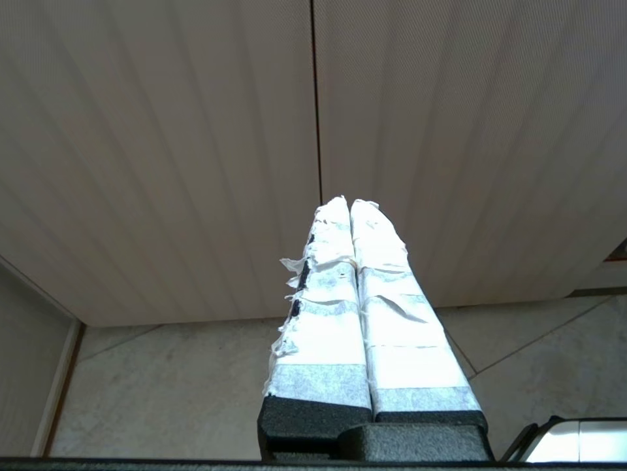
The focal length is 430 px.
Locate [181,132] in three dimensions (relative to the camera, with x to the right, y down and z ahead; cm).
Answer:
(-11.7, -9.1, 37.6)

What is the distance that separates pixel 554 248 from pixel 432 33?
0.388 m

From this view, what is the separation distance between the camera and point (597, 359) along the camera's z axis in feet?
2.274

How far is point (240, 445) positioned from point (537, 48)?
0.632m

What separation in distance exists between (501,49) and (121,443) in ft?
2.366

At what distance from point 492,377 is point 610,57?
20.34 inches

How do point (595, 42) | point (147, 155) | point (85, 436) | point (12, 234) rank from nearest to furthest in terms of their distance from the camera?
point (595, 42) < point (147, 155) < point (12, 234) < point (85, 436)

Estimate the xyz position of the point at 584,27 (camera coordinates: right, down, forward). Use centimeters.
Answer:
(20.0, -15.4, 31.2)

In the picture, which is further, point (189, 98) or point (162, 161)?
point (162, 161)

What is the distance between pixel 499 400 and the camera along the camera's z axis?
0.668m

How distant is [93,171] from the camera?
411 mm

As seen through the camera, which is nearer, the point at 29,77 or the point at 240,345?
the point at 29,77

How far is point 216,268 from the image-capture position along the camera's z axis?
571mm

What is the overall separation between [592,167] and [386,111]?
240mm

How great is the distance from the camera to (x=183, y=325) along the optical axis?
756mm

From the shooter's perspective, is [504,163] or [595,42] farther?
[504,163]

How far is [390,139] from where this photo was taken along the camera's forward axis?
39.6cm

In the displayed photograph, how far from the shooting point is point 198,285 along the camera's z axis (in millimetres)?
609

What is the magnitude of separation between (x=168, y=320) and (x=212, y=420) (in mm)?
177

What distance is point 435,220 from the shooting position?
0.508 m

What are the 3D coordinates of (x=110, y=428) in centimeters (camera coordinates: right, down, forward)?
(-32.3, 30.5, 66.4)

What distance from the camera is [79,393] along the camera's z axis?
0.693 meters

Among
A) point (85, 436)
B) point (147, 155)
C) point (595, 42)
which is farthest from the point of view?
point (85, 436)
